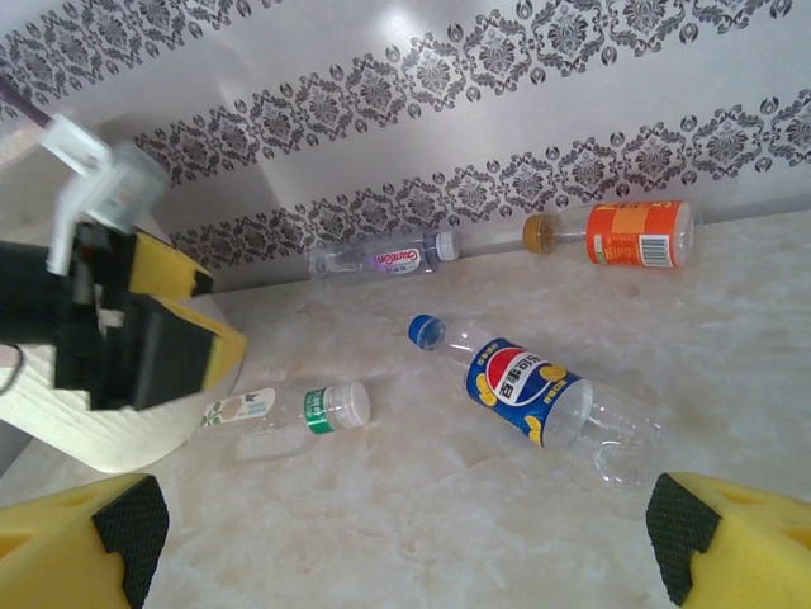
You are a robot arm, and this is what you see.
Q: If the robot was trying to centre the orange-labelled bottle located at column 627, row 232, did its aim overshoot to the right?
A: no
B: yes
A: A
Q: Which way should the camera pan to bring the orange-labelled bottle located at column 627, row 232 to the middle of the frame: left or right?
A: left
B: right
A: B
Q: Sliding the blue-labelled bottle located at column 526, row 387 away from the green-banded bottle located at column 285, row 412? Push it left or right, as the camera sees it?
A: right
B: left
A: A
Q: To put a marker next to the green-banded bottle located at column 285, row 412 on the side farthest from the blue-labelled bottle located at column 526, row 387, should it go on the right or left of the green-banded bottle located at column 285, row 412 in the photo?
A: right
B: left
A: B
